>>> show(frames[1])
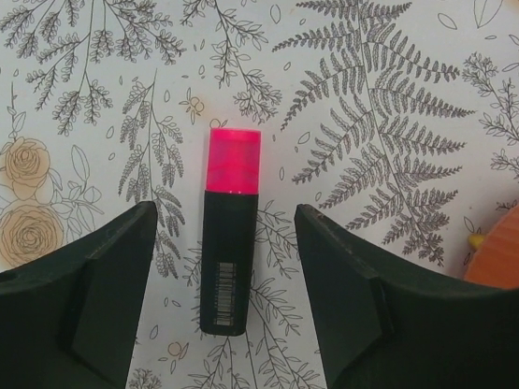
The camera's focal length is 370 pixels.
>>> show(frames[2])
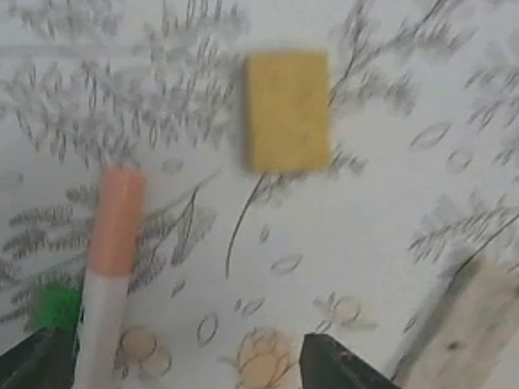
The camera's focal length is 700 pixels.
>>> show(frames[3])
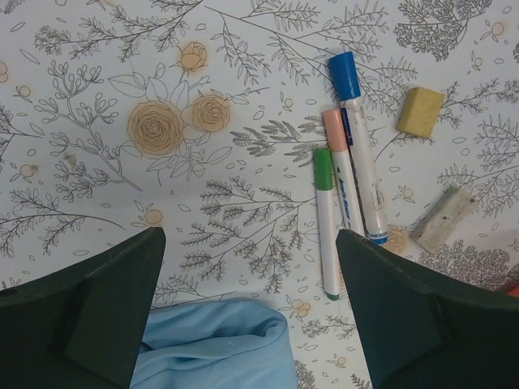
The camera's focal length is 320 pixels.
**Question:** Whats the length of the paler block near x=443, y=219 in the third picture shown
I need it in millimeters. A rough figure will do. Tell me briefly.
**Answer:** 55 millimeters end to end.

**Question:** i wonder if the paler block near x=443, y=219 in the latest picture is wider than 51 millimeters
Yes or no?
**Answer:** no

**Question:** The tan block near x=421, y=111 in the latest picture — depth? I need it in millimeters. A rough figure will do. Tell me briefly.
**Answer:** About 227 millimeters.

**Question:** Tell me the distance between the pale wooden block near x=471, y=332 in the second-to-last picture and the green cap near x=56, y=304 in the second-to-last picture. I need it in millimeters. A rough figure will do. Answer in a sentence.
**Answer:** It's about 121 millimeters.

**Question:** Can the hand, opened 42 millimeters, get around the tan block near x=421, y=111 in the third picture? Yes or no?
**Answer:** yes

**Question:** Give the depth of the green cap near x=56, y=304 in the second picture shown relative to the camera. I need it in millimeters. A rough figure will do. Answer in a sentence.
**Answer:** It's 206 millimeters away.

